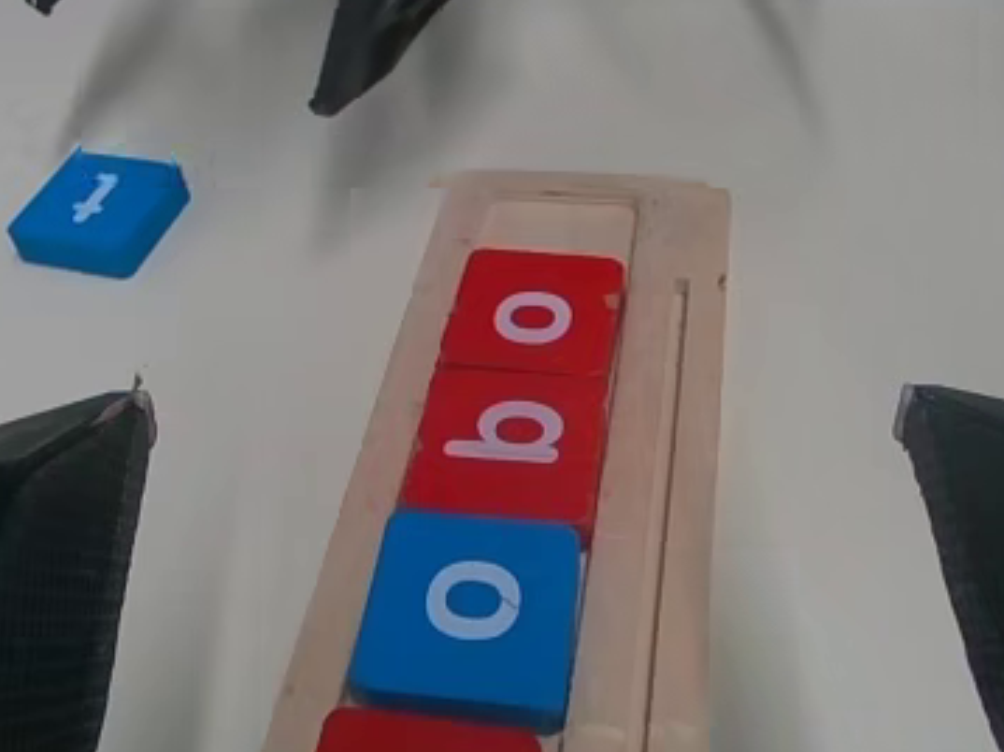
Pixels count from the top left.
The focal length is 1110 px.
1. Could a parallel gripper set to 0.51 inches close around the blue block at <469, 632>?
(1) No (2) Yes
1
2. What's the camera's distance to the blue block at <469, 632>?
(1) 23.8 inches (2) 11.4 inches (3) 2.6 inches (4) 5.5 inches
4
